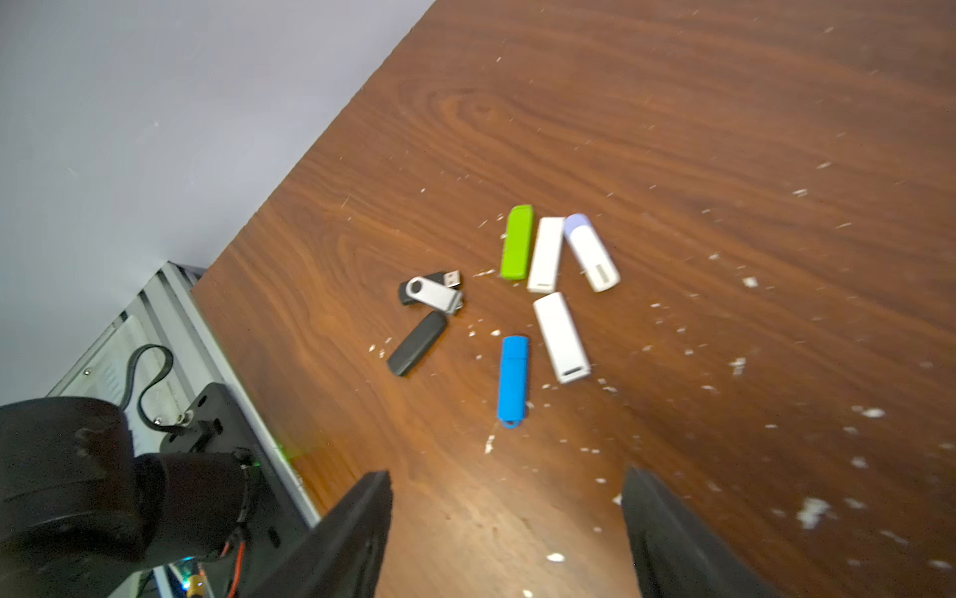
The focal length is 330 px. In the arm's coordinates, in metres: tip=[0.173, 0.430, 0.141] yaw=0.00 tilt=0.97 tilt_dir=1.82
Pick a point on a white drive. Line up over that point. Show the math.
White drive: at (569, 360)
Where the gripper would land: (563, 487)
Offset right in the image ~ 0.011 m
Offset up in the image ~ 0.068 m
Image right, in the arm's axes = (cos(yaw), sin(yaw)) = (cos(0.00), sin(0.00)) = (1.000, 0.000)
Image up, in the arm's axes = (-sin(yaw), cos(yaw)) = (0.000, 1.000)
Move = offset right * image right + offset up * image up = 0.011 * (1.000, 0.000) + 0.068 * (0.000, 1.000) = (0.011, 0.068) m
Goal = tip + move = (0.173, 0.430) + (0.011, 0.068) = (0.184, 0.498) m
Length of the move = sqrt(0.011**2 + 0.068**2) = 0.069 m
Lined up already (within 0.02 m)? 0.069 >= 0.02, so no
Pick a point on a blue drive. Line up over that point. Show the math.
Blue drive: at (513, 380)
Where the gripper would land: (563, 487)
Offset right in the image ~ -0.026 m
Offset up in the image ~ 0.058 m
Image right, in the arm's axes = (cos(yaw), sin(yaw)) = (cos(0.00), sin(0.00)) = (1.000, 0.000)
Image up, in the arm's axes = (-sin(yaw), cos(yaw)) = (0.000, 1.000)
Move = offset right * image right + offset up * image up = -0.026 * (1.000, 0.000) + 0.058 * (0.000, 1.000) = (-0.026, 0.058) m
Goal = tip + move = (0.173, 0.430) + (-0.026, 0.058) = (0.147, 0.488) m
Length of the move = sqrt((-0.026)**2 + 0.058**2) = 0.064 m
Lined up already (within 0.02 m)? 0.064 >= 0.02, so no
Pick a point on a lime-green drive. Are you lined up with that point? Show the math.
Lime-green drive: at (523, 213)
Where the gripper would land: (563, 487)
Offset right in the image ~ -0.014 m
Offset up in the image ~ 0.183 m
Image right, in the arm's axes = (cos(yaw), sin(yaw)) = (cos(0.00), sin(0.00)) = (1.000, 0.000)
Image up, in the arm's axes = (-sin(yaw), cos(yaw)) = (0.000, 1.000)
Move = offset right * image right + offset up * image up = -0.014 * (1.000, 0.000) + 0.183 * (0.000, 1.000) = (-0.014, 0.183) m
Goal = tip + move = (0.173, 0.430) + (-0.014, 0.183) = (0.159, 0.613) m
Length of the move = sqrt((-0.014)**2 + 0.183**2) = 0.184 m
Lined up (within 0.02 m)? 0.184 >= 0.02, so no
